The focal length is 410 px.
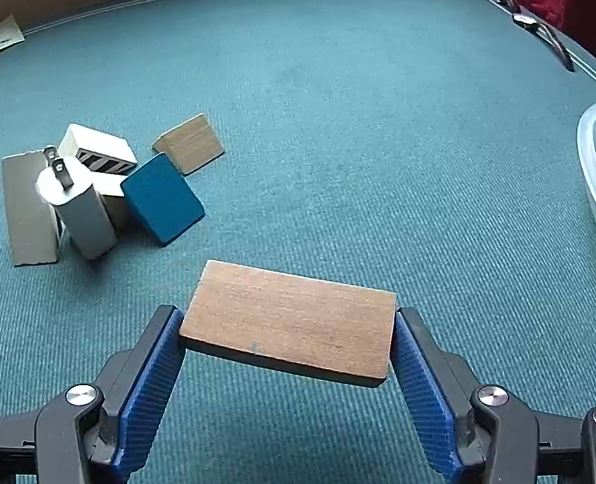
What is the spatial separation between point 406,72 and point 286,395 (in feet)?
0.852

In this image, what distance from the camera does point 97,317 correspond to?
0.175m

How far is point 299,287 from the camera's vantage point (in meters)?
0.121

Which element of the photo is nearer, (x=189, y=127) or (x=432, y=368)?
(x=432, y=368)

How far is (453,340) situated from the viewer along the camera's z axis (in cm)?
16.9

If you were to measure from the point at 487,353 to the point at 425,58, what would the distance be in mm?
258

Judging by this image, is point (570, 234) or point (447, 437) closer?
point (447, 437)

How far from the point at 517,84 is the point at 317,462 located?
324 millimetres

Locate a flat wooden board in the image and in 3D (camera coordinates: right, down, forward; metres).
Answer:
(291,321), at (-0.002, 0.022, 0.115)

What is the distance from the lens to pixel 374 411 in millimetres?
152

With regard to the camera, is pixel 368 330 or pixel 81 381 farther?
pixel 81 381

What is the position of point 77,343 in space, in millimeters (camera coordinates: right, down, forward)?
(-100, 48, 166)

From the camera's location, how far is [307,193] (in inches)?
8.73

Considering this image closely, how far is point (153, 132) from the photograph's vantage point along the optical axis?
256mm

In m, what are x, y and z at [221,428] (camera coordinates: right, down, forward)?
(-0.029, 0.073, 0.147)

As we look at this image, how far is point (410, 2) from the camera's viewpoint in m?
0.406

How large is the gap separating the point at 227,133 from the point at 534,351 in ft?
0.706

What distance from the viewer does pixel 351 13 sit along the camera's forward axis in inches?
14.90
